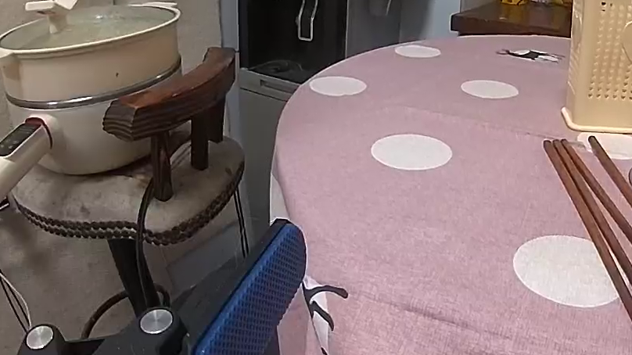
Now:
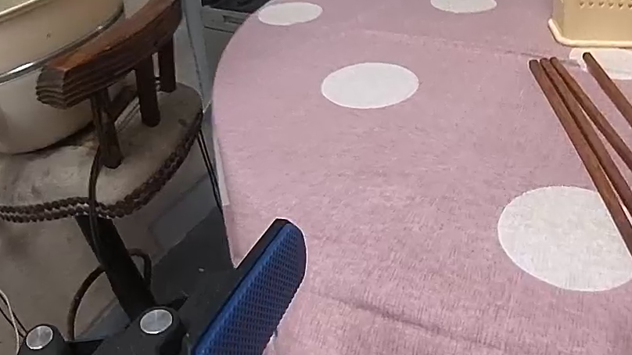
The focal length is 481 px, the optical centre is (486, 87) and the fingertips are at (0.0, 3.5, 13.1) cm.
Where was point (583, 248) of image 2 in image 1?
[577, 279]
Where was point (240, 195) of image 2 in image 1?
[309, 228]
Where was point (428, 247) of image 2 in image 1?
[460, 271]
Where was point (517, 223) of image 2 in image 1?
[528, 259]
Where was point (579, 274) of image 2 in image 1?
[574, 296]
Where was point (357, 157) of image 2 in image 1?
[404, 206]
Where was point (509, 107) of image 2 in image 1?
[525, 178]
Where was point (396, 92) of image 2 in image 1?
[433, 159]
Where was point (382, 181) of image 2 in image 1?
[425, 224]
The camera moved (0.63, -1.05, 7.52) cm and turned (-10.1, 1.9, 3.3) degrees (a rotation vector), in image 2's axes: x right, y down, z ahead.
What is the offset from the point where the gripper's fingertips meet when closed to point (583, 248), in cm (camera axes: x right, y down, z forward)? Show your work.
In image 1: (577, 279)
Lens distortion: too large to triangulate
Depth by eye ≈ 20.4 cm
Right of the camera ≈ 4.3 cm
Down from the camera ≈ 7.2 cm
Offset = (right, down, depth) - fingertips = (4.3, 7.2, 20.4) - (0.0, 3.5, 13.1) = (4.3, 3.7, 7.3) cm
Between the fingers? no
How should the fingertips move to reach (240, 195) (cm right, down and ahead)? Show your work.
In image 1: (309, 228)
Lens distortion: too large to triangulate
Depth by eye ≈ 22.7 cm
Right of the camera ≈ -13.1 cm
Down from the camera ≈ 5.8 cm
Offset = (right, down, depth) - fingertips = (-13.1, 5.8, 22.7) - (0.0, 3.5, 13.1) = (-13.1, 2.3, 9.6) cm
Between the fingers? no
